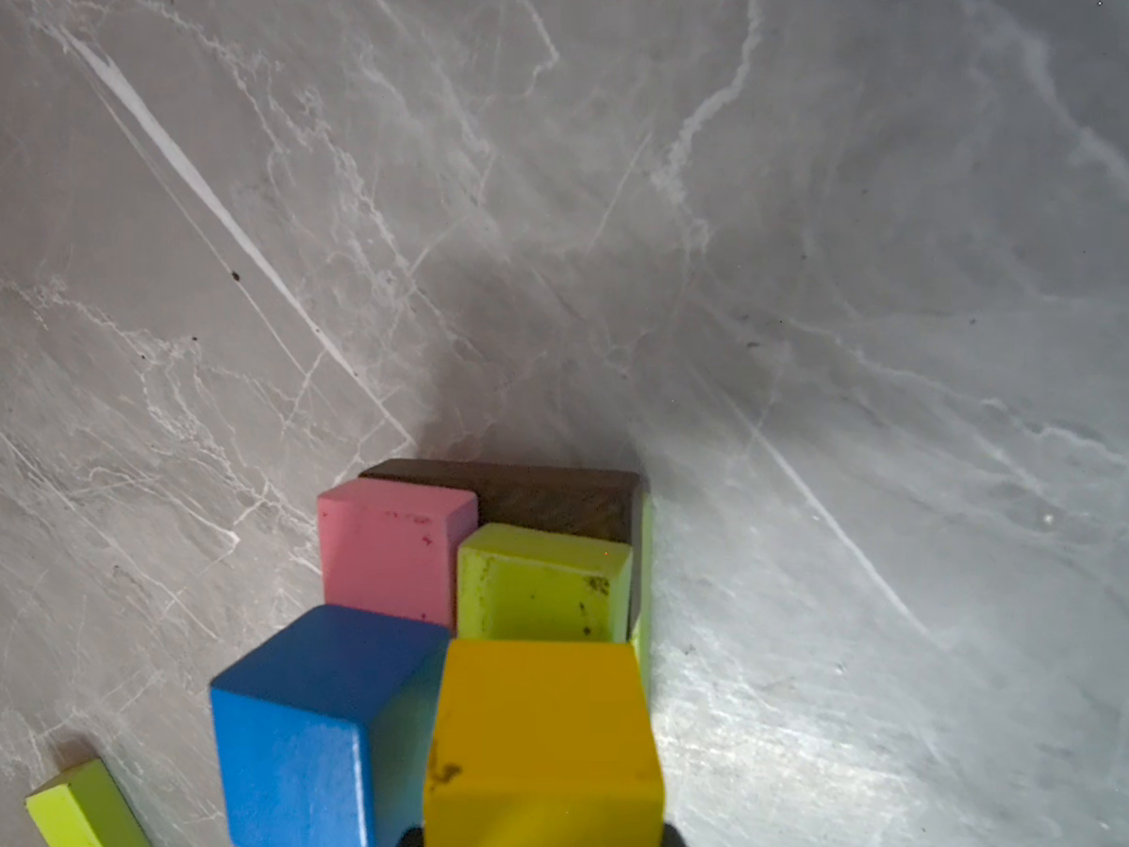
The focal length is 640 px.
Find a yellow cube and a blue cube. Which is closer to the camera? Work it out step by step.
Yellow cube: pixel (543, 805), depth ~ 7.8 cm
Blue cube: pixel (329, 698), depth ~ 9.9 cm
Depths: 7.8 < 9.9
Answer: yellow cube
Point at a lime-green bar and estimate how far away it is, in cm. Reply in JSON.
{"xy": [78, 808], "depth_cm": 23.3}
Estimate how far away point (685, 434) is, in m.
0.141
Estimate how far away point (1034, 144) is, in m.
0.110
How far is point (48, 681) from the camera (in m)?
0.243
